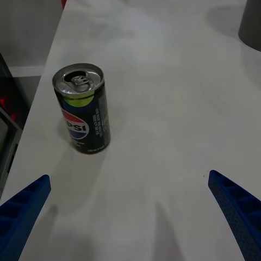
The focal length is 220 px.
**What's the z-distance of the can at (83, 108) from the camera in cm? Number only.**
21

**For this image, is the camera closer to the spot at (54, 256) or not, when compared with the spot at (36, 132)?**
Yes.

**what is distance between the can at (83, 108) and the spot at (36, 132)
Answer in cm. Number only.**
12

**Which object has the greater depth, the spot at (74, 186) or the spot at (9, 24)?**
spot at (9, 24)

